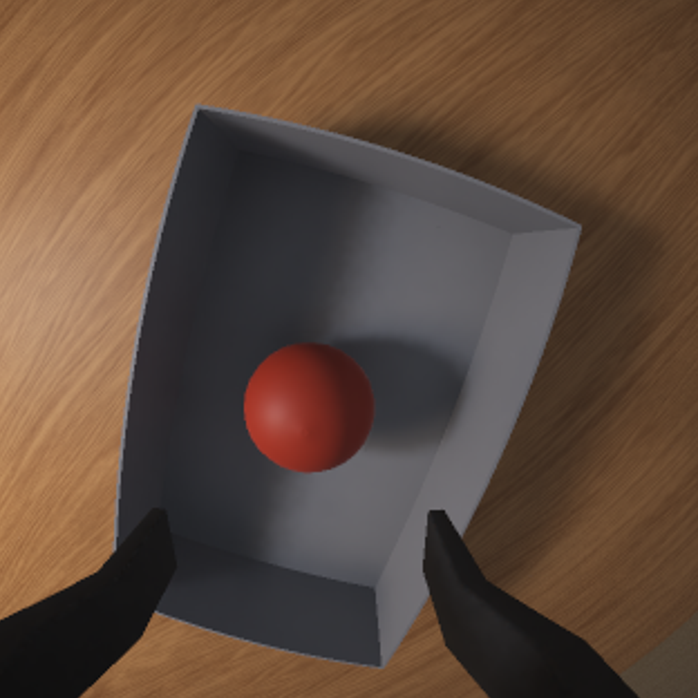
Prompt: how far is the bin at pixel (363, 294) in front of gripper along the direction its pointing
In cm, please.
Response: about 17 cm

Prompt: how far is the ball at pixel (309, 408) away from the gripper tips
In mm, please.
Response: about 102 mm

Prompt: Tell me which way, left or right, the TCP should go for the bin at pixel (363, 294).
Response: right

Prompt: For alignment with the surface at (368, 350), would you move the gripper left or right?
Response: right

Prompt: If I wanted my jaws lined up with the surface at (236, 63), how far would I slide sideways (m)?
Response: 0.05 m to the left

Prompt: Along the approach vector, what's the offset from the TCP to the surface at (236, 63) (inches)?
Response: about 7 in

